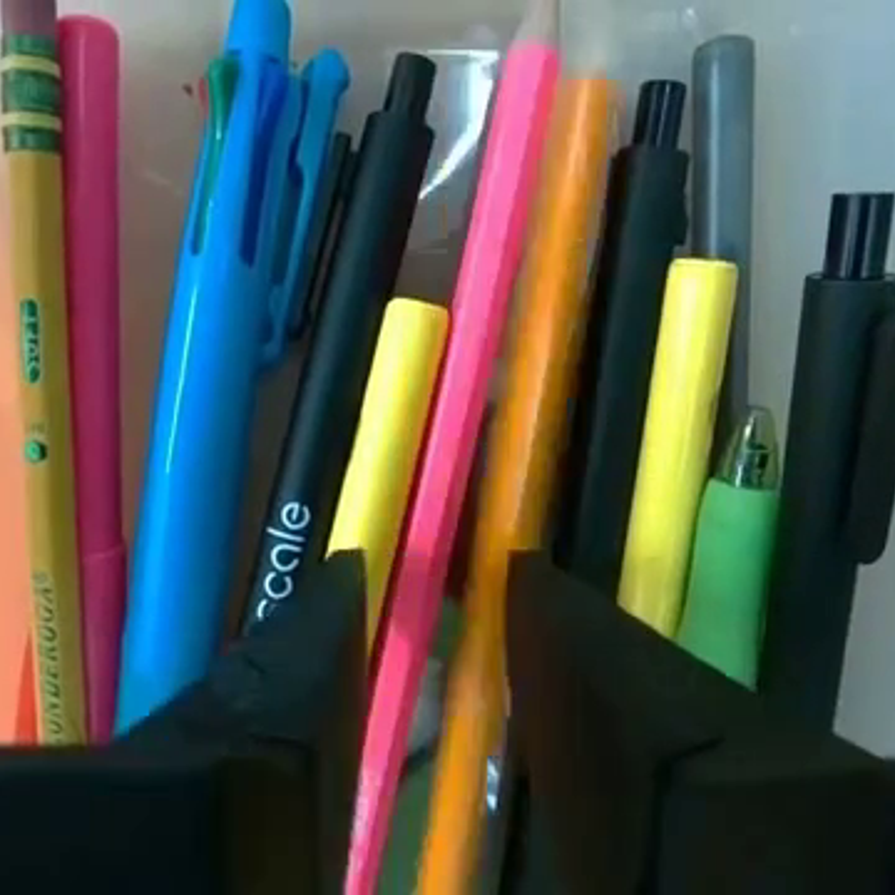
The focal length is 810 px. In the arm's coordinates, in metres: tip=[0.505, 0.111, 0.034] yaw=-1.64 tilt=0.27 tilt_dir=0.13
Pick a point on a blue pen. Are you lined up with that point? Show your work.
Blue pen: at (205, 374)
Spot straight below the gripper: (448, 594)
Error right in the picture ≈ -0.032 m
Error up in the picture ≈ 0.030 m
Picture right, in the arm's axes = (cos(yaw), sin(yaw)) = (cos(-1.64), sin(-1.64)) = (-0.069, -0.998)
Picture up, in the arm's axes = (-sin(yaw), cos(yaw)) = (0.998, -0.069)
Move = error right × picture right + error up × picture up = -0.032 × (-0.069, -0.998) + 0.030 × (0.998, -0.069) = (0.032, 0.030) m
New position = tip + move = (0.505, 0.111) + (0.032, 0.030) = (0.537, 0.141) m
Distance to move = √(0.032² + 0.030²) = 0.044 m
Lined up (within 0.02 m)? 0.044 ≥ 0.02, so no
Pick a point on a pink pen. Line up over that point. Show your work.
Pink pen: at (448, 426)
Spot straight below the gripper: (448, 594)
Error right in the picture ≈ 0.000 m
Error up in the picture ≈ 0.023 m
Picture right, in the arm's axes = (cos(yaw), sin(yaw)) = (cos(-1.64), sin(-1.64)) = (-0.069, -0.998)
Picture up, in the arm's axes = (-sin(yaw), cos(yaw)) = (0.998, -0.069)
Move = error right × picture right + error up × picture up = 0.000 × (-0.069, -0.998) + 0.023 × (0.998, -0.069) = (0.023, -0.002) m
New position = tip + move = (0.505, 0.111) + (0.023, -0.002) = (0.528, 0.109) m
Distance to move = √(0.023² + (-0.002)²) = 0.023 m
Lined up to begin with (within 0.02 m)? 0.023 ≥ 0.02, so no
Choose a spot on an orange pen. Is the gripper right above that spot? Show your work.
Orange pen: at (538, 349)
Spot straight below the gripper: (448, 594)
Error right in the picture ≈ 0.013 m
Error up in the picture ≈ 0.034 m
Picture right, in the arm's axes = (cos(yaw), sin(yaw)) = (cos(-1.64), sin(-1.64)) = (-0.069, -0.998)
Picture up, in the arm's axes = (-sin(yaw), cos(yaw)) = (0.998, -0.069)
Move = error right × picture right + error up × picture up = 0.013 × (-0.069, -0.998) + 0.034 × (0.998, -0.069) = (0.033, -0.015) m
New position = tip + move = (0.505, 0.111) + (0.033, -0.015) = (0.538, 0.096) m
Distance to move = √(0.033² + (-0.015)²) = 0.036 m
Lined up (within 0.02 m)? 0.036 ≥ 0.02, so no
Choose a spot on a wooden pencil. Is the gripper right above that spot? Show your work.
Wooden pencil: at (33, 374)
Spot straight below the gripper: (448, 594)
Error right in the picture ≈ -0.056 m
Error up in the picture ≈ 0.030 m
Picture right, in the arm's axes = (cos(yaw), sin(yaw)) = (cos(-1.64), sin(-1.64)) = (-0.069, -0.998)
Picture up, in the arm's axes = (-sin(yaw), cos(yaw)) = (0.998, -0.069)
Move = error right × picture right + error up × picture up = -0.056 × (-0.069, -0.998) + 0.030 × (0.998, -0.069) = (0.034, 0.054) m
New position = tip + move = (0.505, 0.111) + (0.034, 0.054) = (0.539, 0.165) m
Distance to move = √(0.034² + 0.054²) = 0.064 m
Lined up (within 0.02 m)? 0.064 ≥ 0.02, so no
